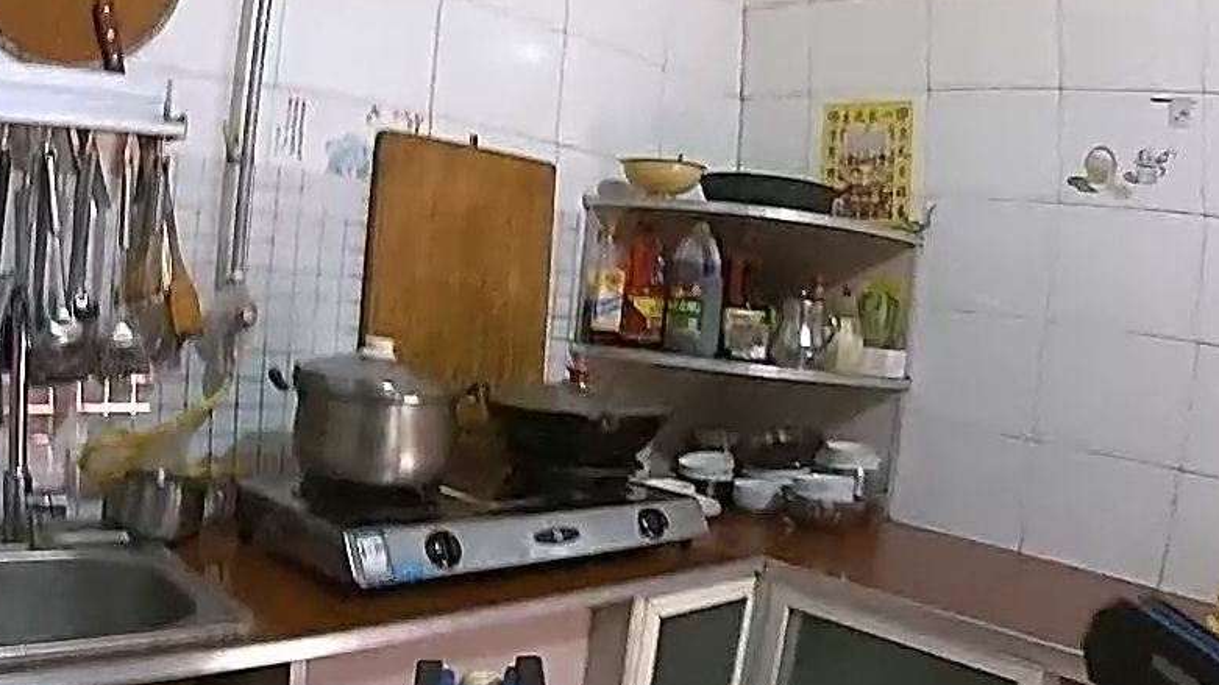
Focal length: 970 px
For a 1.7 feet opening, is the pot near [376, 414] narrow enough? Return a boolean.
True
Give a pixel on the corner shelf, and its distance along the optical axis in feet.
[764, 370], 6 feet
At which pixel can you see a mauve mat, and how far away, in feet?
Not found
